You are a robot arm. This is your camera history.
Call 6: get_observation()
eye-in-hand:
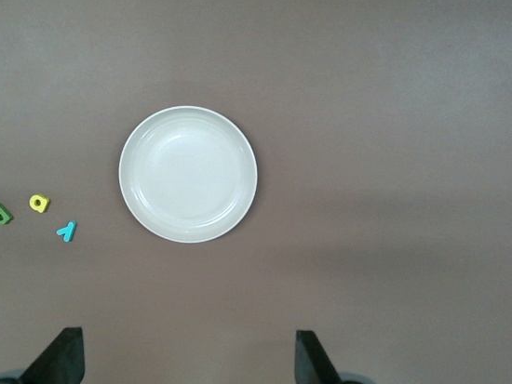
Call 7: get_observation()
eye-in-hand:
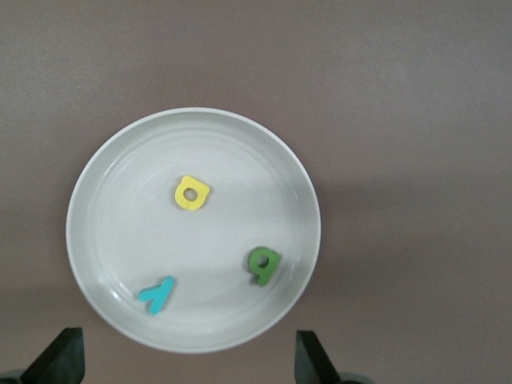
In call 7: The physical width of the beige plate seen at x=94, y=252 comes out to 198 millimetres.
